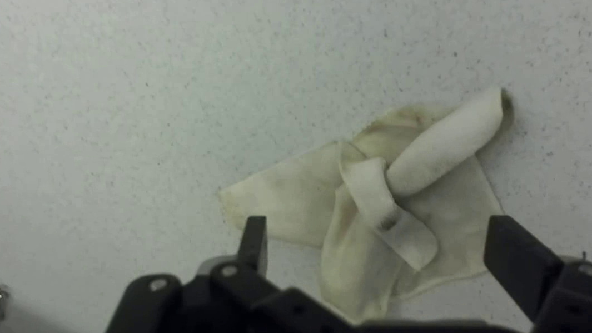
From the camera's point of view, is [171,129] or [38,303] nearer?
[171,129]

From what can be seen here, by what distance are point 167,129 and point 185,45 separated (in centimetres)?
7.0

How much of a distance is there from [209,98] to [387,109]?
0.450 ft

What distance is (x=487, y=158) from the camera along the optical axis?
30.5 cm

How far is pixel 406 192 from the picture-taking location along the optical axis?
32.2 centimetres

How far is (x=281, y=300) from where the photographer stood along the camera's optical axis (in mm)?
94

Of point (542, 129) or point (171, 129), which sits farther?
point (171, 129)

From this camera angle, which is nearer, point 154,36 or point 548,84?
point 548,84

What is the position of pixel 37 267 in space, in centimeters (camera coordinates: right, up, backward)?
(-26.9, -10.5, -42.1)

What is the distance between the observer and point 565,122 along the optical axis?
286 mm

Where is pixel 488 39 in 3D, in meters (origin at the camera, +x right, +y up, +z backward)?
(0.128, 0.085, -0.274)

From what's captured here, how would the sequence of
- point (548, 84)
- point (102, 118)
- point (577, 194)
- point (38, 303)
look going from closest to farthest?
point (548, 84) → point (577, 194) → point (102, 118) → point (38, 303)

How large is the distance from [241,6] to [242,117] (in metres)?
0.081

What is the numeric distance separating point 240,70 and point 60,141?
0.594ft

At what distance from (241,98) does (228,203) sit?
0.094 metres

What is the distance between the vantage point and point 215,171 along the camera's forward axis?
1.133 feet

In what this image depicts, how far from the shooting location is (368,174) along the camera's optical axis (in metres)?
0.322

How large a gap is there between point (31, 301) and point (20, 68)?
25.5 cm

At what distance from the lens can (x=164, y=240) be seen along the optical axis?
38.1 centimetres

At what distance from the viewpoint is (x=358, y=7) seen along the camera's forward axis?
0.280 meters

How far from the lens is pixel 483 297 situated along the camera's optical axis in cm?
35.1

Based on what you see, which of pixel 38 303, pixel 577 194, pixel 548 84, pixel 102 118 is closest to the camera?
pixel 548 84

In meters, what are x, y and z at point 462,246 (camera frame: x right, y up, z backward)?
(0.137, -0.066, -0.334)
